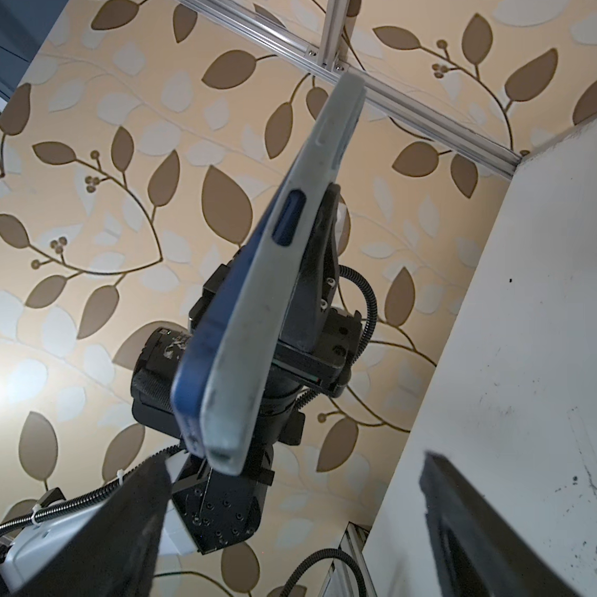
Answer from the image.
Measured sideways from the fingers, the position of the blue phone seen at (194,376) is 0.02 m to the left.
